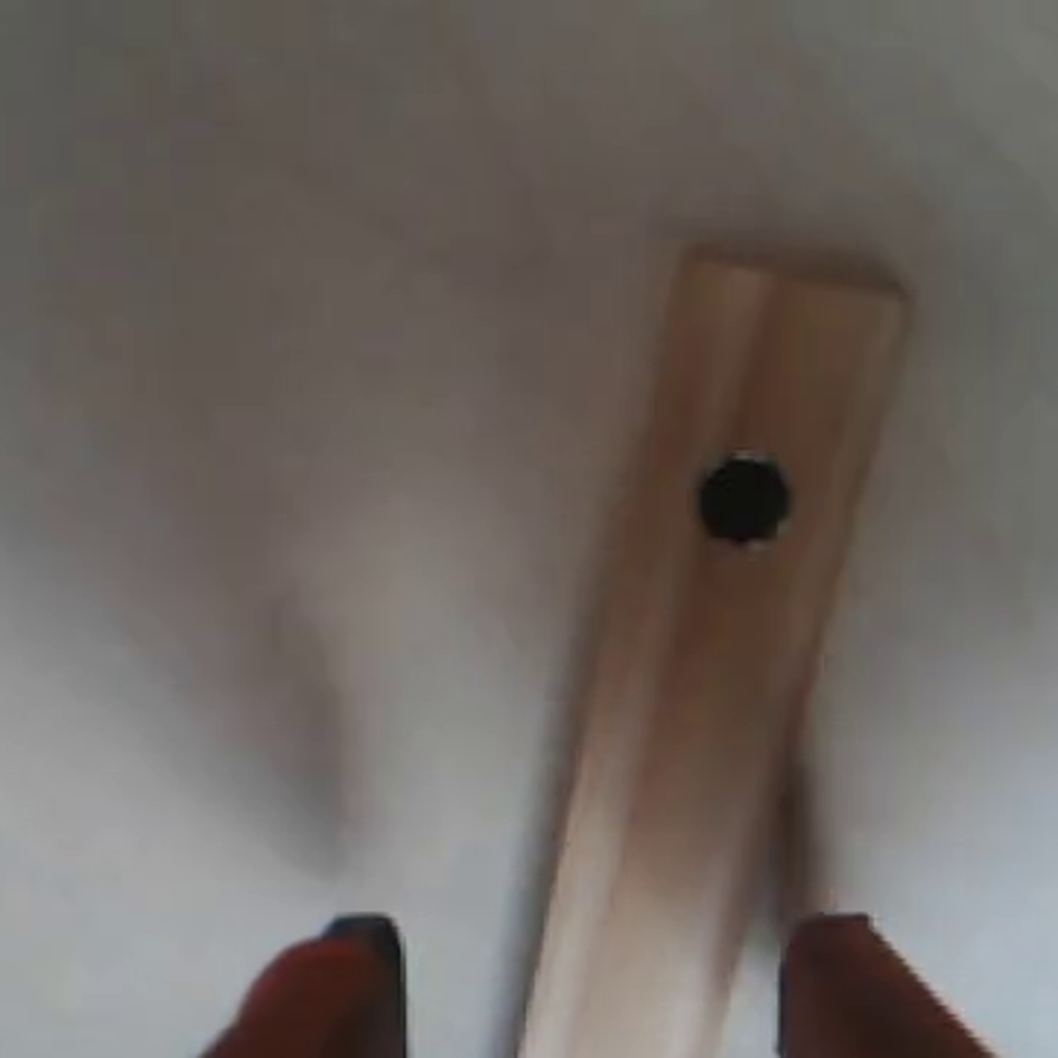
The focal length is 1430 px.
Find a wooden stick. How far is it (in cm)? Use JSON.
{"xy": [775, 378], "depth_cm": 11.6}
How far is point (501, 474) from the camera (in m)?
0.12
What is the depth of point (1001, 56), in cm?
10.8
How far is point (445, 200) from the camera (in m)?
0.12
